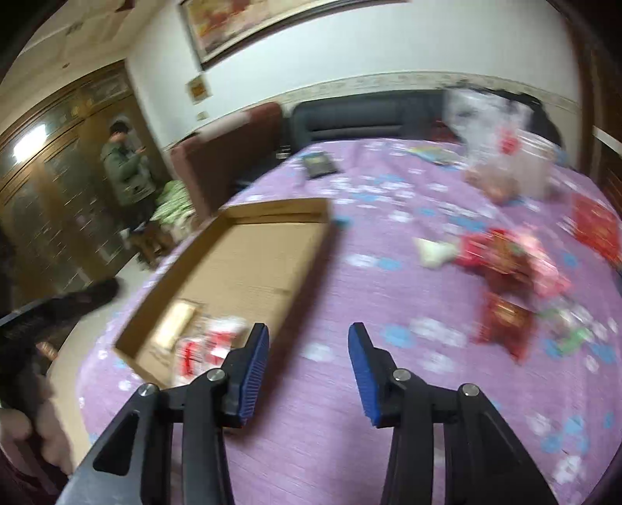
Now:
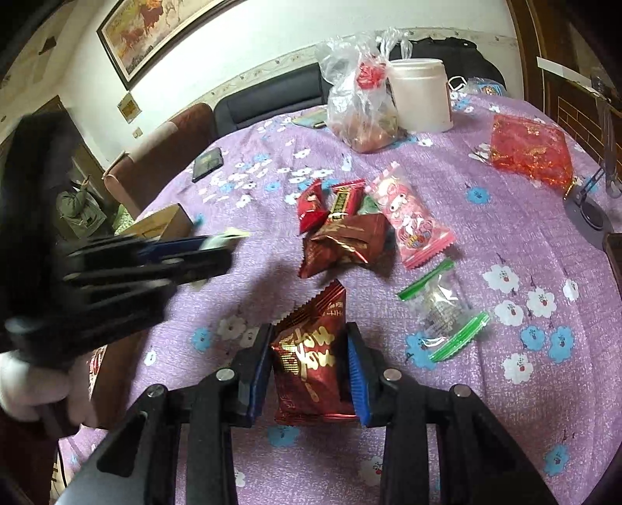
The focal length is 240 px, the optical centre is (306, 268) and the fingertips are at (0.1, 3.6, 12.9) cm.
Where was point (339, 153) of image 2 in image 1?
[477, 199]
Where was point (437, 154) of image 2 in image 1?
[543, 220]
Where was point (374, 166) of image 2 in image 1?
[510, 220]
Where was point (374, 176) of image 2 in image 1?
[517, 230]
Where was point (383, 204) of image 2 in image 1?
[532, 255]
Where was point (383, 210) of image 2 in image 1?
[533, 259]
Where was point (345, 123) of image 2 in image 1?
[483, 175]
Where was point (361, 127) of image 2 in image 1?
[496, 183]
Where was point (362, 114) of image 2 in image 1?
[499, 172]
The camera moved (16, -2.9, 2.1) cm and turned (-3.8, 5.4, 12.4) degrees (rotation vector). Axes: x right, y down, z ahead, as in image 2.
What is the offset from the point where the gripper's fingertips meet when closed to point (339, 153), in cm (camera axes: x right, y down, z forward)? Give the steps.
In image 1: (477, 199)
Lens distortion: too large to triangulate
Estimated depth ≈ 26.3 cm
Right of the camera ≈ 3.9 cm
Down from the camera ≈ -13.8 cm
Offset = (right, down, depth) − fingertips = (3.9, -13.8, 26.3) − (0.1, 3.6, 12.9) = (3.8, -17.4, 13.4) cm
Would closing now pinch that exact spot? no
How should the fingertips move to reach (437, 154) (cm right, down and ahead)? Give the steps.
In image 1: (543, 220)
Lens distortion: too large to triangulate
Estimated depth ≈ 22.1 cm
Right of the camera ≈ 14.8 cm
Down from the camera ≈ -13.0 cm
Offset = (right, down, depth) − fingertips = (14.8, -13.0, 22.1) − (0.1, 3.6, 12.9) = (14.7, -16.6, 9.2) cm
Would closing now pinch that exact spot? no
